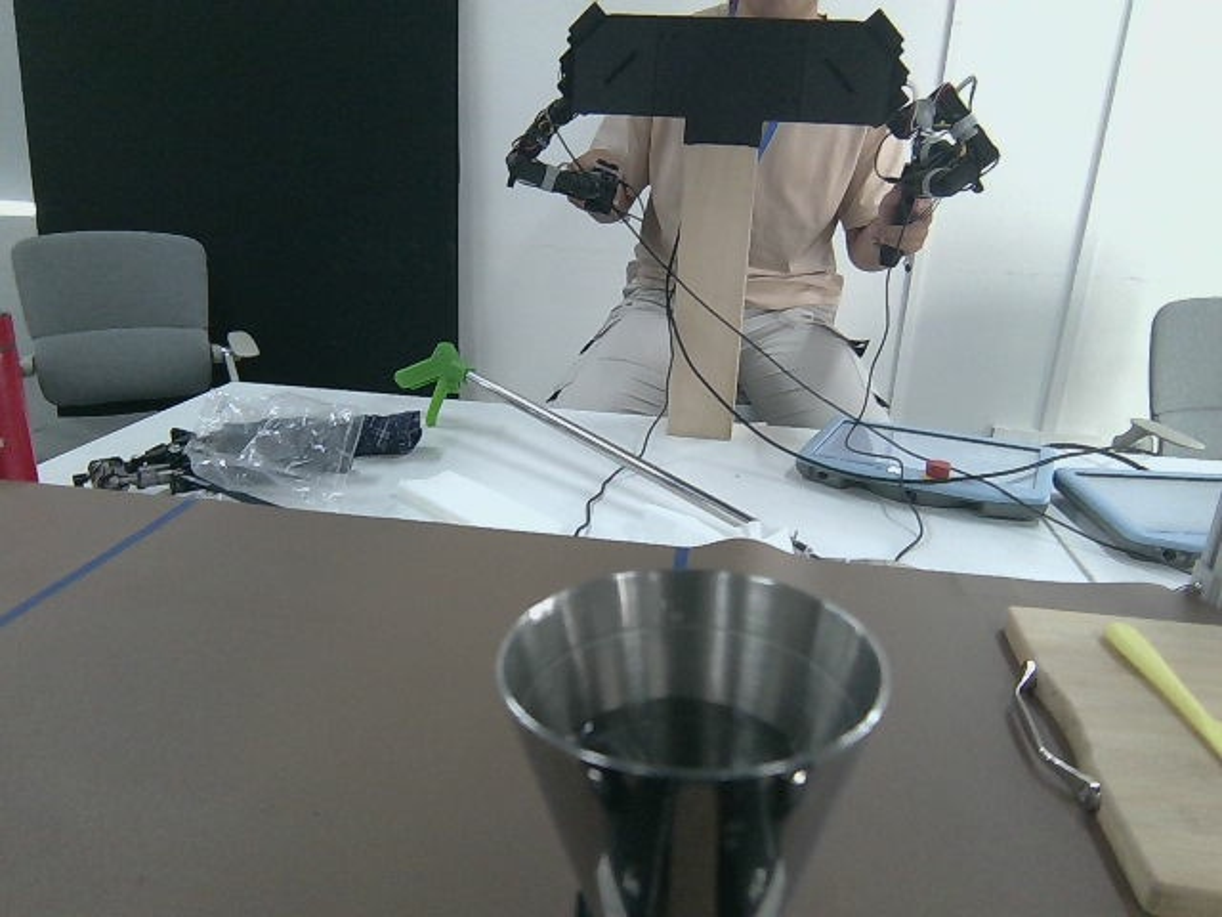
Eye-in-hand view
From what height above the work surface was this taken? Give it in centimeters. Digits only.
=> 28.5
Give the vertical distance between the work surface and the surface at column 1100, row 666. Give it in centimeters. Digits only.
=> 1.7
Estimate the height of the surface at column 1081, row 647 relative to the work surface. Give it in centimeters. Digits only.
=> 1.7
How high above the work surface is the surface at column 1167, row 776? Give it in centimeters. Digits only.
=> 1.7
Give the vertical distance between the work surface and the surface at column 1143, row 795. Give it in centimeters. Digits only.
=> 1.7
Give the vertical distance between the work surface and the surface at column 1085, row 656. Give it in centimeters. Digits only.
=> 1.8
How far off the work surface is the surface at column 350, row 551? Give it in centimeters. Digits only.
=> 0.0
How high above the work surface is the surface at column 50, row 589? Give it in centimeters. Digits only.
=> 0.0
